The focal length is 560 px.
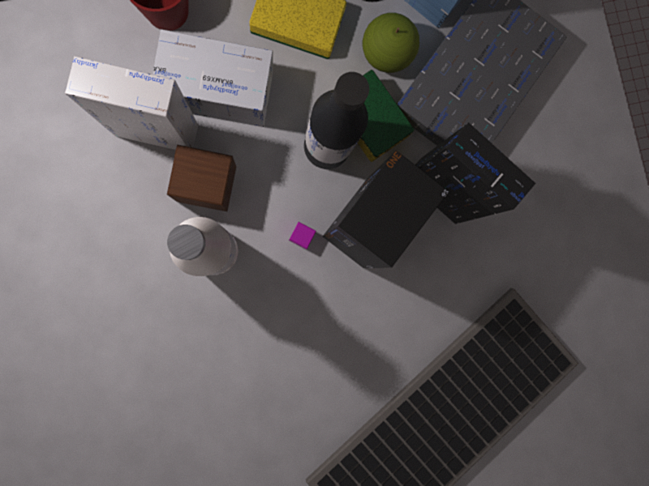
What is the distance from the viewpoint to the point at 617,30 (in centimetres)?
159.3

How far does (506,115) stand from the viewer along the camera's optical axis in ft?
2.331

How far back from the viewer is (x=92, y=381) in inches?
26.76

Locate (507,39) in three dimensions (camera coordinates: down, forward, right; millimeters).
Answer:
(-261, 716, 234)

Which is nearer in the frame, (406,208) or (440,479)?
(406,208)

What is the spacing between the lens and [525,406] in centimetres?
71.1

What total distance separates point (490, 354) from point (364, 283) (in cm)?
18.3

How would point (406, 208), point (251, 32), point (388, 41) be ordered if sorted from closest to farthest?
point (406, 208)
point (388, 41)
point (251, 32)

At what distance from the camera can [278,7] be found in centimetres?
69.3

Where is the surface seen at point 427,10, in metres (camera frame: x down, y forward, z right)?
(-0.301, 0.722, 0.133)

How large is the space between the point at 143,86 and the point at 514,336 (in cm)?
52.9

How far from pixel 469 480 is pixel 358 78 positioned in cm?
52.7

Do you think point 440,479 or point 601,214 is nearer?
point 440,479

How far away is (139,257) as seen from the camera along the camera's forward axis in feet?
2.270

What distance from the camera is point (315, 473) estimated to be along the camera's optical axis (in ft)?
2.254

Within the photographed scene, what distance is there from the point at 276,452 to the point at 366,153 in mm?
393

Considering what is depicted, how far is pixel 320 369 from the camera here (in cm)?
70.6
